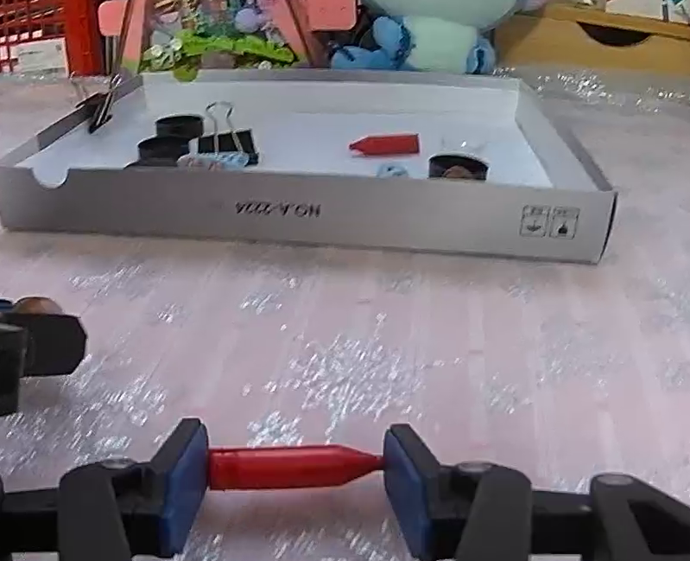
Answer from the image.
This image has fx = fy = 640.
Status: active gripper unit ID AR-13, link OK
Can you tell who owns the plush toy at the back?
No, I can't tell who owns it from the picture.
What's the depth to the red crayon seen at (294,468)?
The red crayon seen at (294,468) appears at a camera distance of 5.6 in.
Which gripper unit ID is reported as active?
The active gripper unit ID is AR-13.
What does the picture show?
A gripper holds a red, pointed, crayon-like object over a pale pink patterned surface, with a shallow box of small items behind it.
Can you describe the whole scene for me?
My gripper is holding a red object with a tapered end above a pale pink surface with shiny silvery patterns. Behind it is a shallow grey box with a white inside, holding a similar red object, a black binder clip and some round dark items. Farther back are a blue plush toy, a red basket and some colourful items.
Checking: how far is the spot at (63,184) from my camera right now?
From where the picture was taken, the spot at (63,184) is about 11.1 in away.
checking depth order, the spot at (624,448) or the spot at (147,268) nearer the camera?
Of the spot at (624,448) and the spot at (147,268), the lower depth value goes to the spot at (624,448).
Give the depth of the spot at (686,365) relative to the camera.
In this image, the depth of the spot at (686,365) is roughly 8.8 in.
